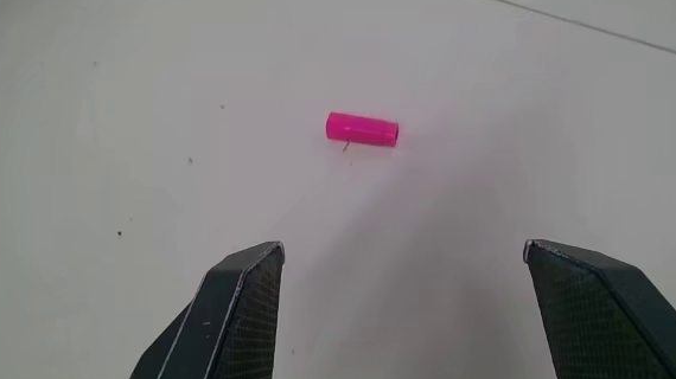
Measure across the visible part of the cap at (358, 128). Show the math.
Actual size: about 2.8 cm
Edge pixels: (326, 124), (396, 134)
Size in the image = sqrt((396 - 326)^2 + (134 - 124)^2) = 71 px
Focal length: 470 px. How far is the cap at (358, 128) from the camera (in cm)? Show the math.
Distance = focal length * actual size / size in the image = 470 * 2.8 / 71 = 18.5 cm
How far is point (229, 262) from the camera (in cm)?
8.0
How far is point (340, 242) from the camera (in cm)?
16.4
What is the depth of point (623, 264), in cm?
7.5
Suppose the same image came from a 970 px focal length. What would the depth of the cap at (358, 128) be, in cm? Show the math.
Distance = focal length * actual size / size in the image = 970 * 2.8 / 71 = 38.3 cm
